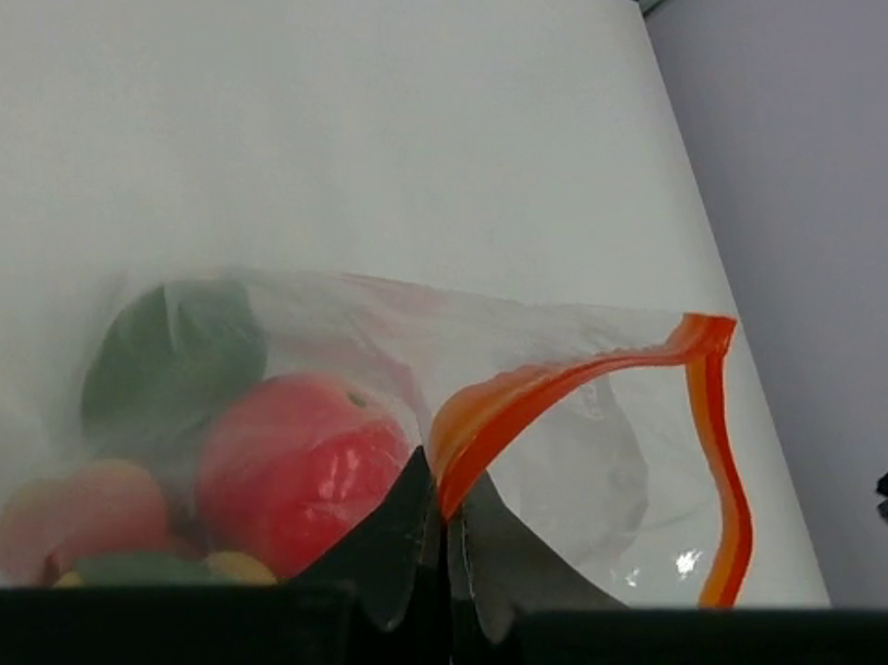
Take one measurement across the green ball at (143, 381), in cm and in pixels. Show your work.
Physical span ≈ 9.8 cm
Endpoints: (84, 426), (248, 304)
Span in the image = √((248 - 84)² + (426 - 304)²) = 204 px
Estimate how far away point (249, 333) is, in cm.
35.9
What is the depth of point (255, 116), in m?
0.418
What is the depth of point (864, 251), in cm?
63.0
